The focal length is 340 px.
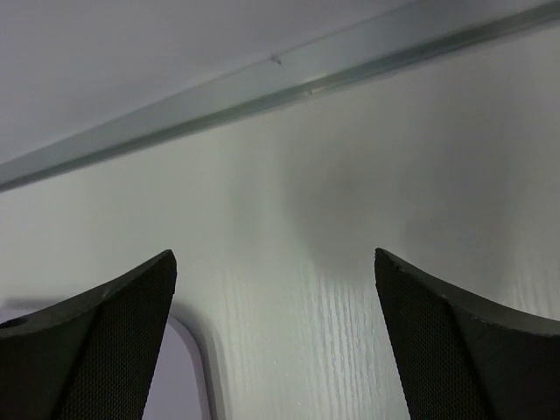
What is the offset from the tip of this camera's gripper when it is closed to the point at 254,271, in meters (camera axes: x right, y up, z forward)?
(-0.012, -0.014, 0.050)

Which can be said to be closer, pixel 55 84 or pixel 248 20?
pixel 248 20

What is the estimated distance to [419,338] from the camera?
0.102m

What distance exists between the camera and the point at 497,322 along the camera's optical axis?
0.071 metres

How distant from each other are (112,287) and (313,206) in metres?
0.106

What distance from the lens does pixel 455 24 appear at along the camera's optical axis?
14.5cm

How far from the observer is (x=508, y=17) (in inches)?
5.35

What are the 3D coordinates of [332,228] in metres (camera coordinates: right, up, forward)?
(0.028, -0.009, 0.175)

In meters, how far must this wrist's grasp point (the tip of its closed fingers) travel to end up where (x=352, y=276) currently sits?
0.047

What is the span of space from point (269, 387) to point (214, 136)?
0.152 metres

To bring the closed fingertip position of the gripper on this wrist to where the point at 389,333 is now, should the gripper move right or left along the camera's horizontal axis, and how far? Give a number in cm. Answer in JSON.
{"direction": "right", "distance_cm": 4.5}

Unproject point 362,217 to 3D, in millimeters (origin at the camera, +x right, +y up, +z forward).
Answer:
(41, -3, 167)

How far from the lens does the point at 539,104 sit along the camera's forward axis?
0.433 ft

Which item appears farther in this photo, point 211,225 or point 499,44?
point 211,225

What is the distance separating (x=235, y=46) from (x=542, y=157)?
0.154 meters

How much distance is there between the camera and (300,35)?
181 millimetres

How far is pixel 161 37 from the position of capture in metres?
0.169

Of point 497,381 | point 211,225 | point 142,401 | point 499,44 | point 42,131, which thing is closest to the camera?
point 497,381

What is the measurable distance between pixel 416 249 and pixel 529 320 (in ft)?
0.276

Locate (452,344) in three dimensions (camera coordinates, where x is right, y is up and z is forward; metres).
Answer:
(0.043, -0.033, 0.083)

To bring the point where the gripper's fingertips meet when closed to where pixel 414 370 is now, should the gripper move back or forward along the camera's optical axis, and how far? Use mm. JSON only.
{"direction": "back", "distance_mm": 43}

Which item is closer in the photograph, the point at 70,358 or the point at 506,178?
the point at 70,358

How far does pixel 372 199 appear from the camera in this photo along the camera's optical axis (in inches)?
6.49

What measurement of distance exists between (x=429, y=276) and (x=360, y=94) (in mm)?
94

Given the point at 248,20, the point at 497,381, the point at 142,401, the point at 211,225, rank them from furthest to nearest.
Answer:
the point at 211,225
the point at 248,20
the point at 142,401
the point at 497,381

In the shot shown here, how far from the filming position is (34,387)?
0.209 feet

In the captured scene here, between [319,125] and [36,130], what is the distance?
246 millimetres
